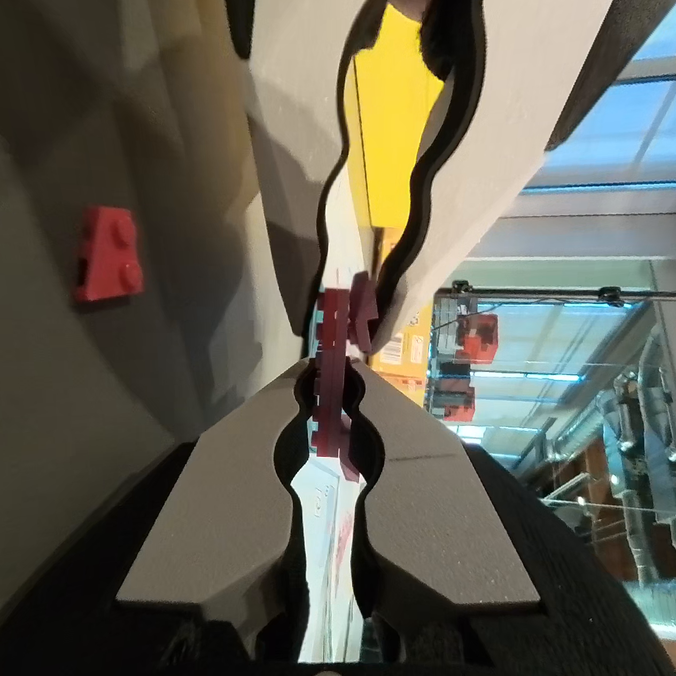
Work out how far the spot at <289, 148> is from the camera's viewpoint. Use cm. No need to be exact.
10 centimeters.
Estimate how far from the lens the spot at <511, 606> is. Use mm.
59 millimeters.
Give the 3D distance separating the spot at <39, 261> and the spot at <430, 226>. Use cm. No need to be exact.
8 centimeters.
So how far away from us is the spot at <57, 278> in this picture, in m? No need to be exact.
0.08 meters.
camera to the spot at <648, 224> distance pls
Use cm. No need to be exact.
341 centimeters.
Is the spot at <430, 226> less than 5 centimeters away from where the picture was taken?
No.
